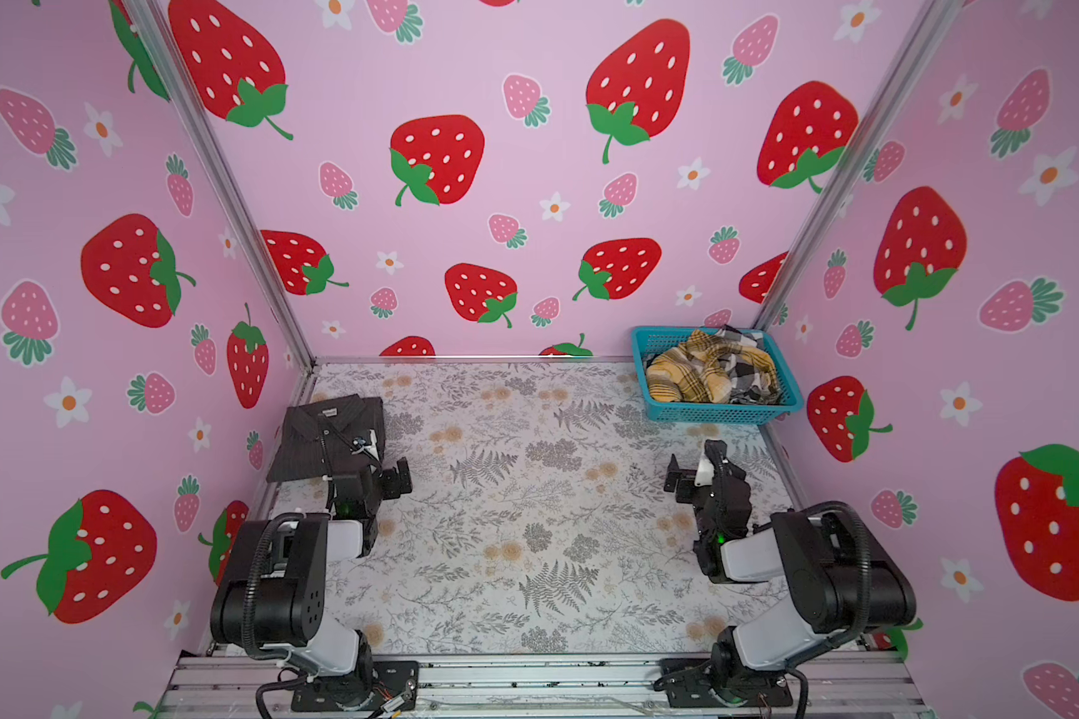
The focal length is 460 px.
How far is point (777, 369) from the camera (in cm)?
108.1
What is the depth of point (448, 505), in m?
0.965
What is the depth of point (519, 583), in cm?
86.5
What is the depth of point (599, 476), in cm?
101.2
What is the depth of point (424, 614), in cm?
83.0
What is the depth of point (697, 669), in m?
0.729
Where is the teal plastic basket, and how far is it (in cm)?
(663, 412), 105.5 cm
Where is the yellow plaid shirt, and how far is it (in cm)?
(691, 372), 105.6 cm
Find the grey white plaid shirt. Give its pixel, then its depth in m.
(748, 384), 1.015 m
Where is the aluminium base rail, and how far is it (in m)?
(857, 699), 0.738 m
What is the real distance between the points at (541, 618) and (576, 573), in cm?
10.7
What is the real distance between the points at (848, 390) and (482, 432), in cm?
75.4
